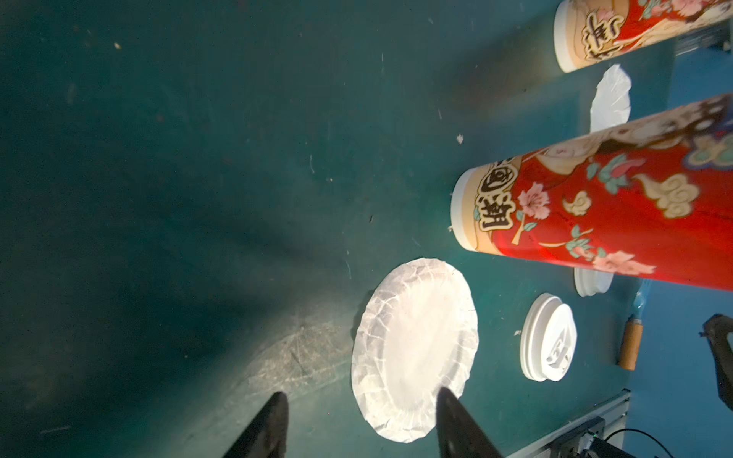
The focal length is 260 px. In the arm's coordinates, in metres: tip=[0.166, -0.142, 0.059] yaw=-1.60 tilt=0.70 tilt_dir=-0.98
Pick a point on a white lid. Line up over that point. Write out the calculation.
White lid: pixel (548, 333)
Going straight down, the gripper lands at: (311, 342)
Offset right in the image ≈ 0.249 m
Offset up in the image ≈ -0.048 m (measured parallel to the ground, though from here the point appears above the landing spot)
Image right, in the arm's axes = (cos(yaw), sin(yaw)) = (cos(-1.60), sin(-1.60)) = (-0.029, -1.000)
Image up, in the arm's axes = (-sin(yaw), cos(yaw)) = (1.000, -0.029)
Move = offset right × image right + offset up × image up = 0.249 × (-0.029, -1.000) + (-0.048) × (1.000, -0.029) = (-0.055, -0.248) m
Target = tip + move = (0.166, -0.142) + (-0.055, -0.248) = (0.111, -0.390) m
Length of the move = √((-0.055)² + (-0.248)²) = 0.254 m
Already lined up (within 0.02 m)? 0.254 ≥ 0.02, so no
